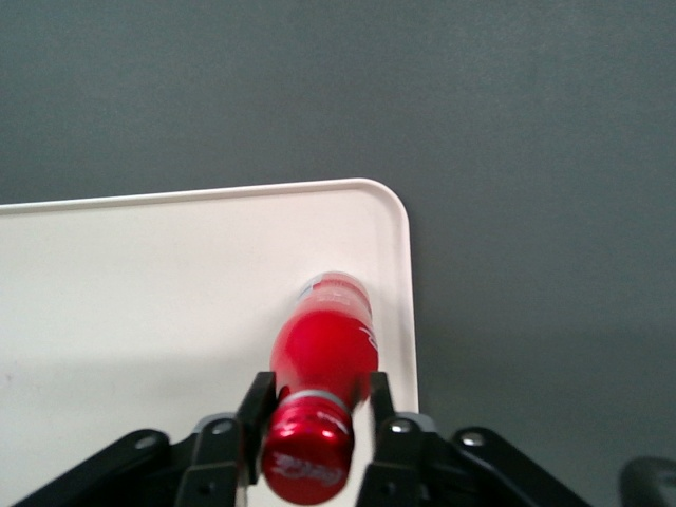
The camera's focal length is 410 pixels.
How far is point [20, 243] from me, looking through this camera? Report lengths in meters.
0.30m.
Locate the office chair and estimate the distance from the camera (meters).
Not visible.
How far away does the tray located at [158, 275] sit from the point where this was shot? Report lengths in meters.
0.30m.
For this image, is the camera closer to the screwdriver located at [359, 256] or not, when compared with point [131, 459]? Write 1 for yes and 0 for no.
No screwdriver visible.
